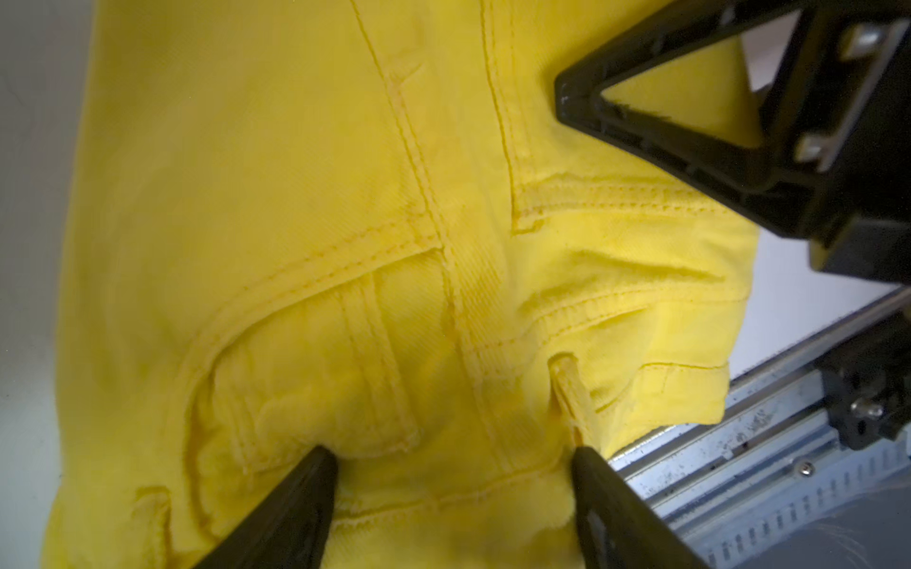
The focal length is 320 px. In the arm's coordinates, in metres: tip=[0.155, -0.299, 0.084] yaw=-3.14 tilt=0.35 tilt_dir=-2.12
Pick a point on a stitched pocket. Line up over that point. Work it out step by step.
Stitched pocket: pixel (305, 380)
Spot straight below the gripper: (454, 463)
Offset right in the picture ≈ -0.042 m
Offset up in the picture ≈ 0.025 m
Picture right, in the arm's axes = (cos(yaw), sin(yaw)) = (cos(-3.14), sin(-3.14)) = (-1.000, -0.002)
Picture up, in the arm's axes = (-sin(yaw), cos(yaw)) = (0.002, -1.000)
Move = offset right × picture right + offset up × picture up = -0.042 × (-1.000, -0.002) + 0.025 × (0.002, -1.000) = (0.042, -0.025) m
New position = tip + move = (0.155, -0.299) + (0.042, -0.025) = (0.197, -0.324) m
Length of the move = √(0.042² + (-0.025)²) = 0.049 m
Lined up before the move (within 0.02 m)? 0.049 ≥ 0.02, so no
